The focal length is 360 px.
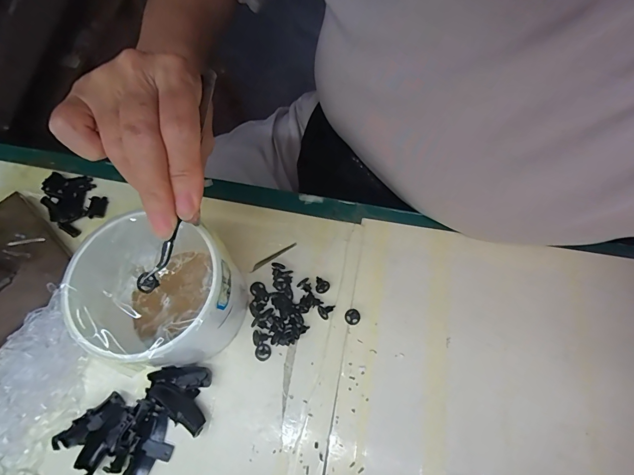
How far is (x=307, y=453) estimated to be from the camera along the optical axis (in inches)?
8.82

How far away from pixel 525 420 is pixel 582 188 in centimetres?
14.7

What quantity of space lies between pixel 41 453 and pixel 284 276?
18.9 cm

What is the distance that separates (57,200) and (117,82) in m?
0.163

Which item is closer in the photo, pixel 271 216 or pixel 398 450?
pixel 398 450

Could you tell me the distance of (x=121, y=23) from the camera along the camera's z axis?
0.615 metres

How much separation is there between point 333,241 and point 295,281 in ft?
0.140

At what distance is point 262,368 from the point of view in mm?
244

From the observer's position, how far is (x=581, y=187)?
0.186 meters

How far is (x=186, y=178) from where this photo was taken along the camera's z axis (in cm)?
18.0

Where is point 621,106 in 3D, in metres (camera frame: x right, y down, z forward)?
(0.131, -0.057, 0.154)

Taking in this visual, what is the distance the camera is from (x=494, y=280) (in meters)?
0.262

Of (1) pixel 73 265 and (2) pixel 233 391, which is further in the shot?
(2) pixel 233 391

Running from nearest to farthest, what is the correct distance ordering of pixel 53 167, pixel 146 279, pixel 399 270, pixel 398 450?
pixel 146 279, pixel 398 450, pixel 399 270, pixel 53 167

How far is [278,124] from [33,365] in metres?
0.397

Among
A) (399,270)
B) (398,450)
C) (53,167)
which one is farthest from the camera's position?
(53,167)

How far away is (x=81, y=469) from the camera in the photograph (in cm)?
21.9

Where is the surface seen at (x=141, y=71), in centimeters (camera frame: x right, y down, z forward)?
(-8.8, -8.3, 17.8)

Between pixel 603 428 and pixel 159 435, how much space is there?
28.1 centimetres

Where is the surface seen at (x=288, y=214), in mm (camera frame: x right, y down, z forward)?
(-23, -19, 287)

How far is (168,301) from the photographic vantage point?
7.70 inches

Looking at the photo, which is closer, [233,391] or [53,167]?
[233,391]

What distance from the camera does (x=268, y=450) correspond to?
0.740 ft
